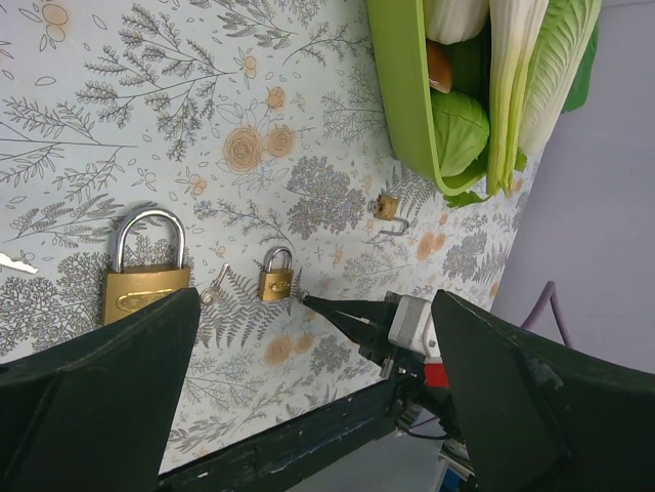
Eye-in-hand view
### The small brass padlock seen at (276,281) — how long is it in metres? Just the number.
0.055

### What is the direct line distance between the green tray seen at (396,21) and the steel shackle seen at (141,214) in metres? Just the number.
0.275

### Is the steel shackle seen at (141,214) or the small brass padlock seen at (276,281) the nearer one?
steel shackle

